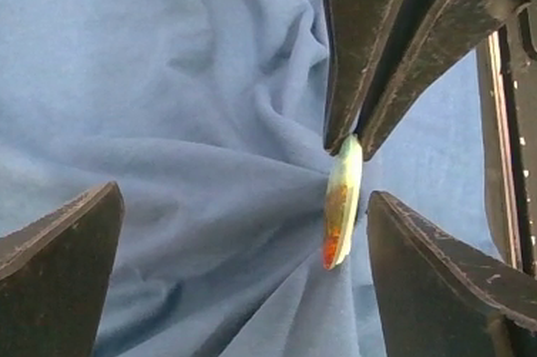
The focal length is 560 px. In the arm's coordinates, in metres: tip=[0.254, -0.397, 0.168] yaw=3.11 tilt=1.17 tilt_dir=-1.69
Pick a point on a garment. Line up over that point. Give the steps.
Garment: at (46, 24)
Going straight down, the gripper lands at: (213, 230)
Offset right in the picture ≈ -0.086 m
Offset up in the picture ≈ 0.115 m
Picture right, in the arm's axes = (cos(yaw), sin(yaw)) = (cos(3.11), sin(3.11)) = (-1.000, 0.032)
Picture up, in the arm's axes = (-sin(yaw), cos(yaw)) = (-0.032, -1.000)
Move = offset right * picture right + offset up * picture up = -0.086 * (-1.000, 0.032) + 0.115 * (-0.032, -1.000) = (0.082, -0.118) m
New position = tip + move = (0.254, -0.397) + (0.082, -0.118) = (0.336, -0.515) m
Length of the move = sqrt(0.082^2 + (-0.118)^2) = 0.144 m
Lined up to begin with (within 0.02 m)? 0.144 >= 0.02, so no
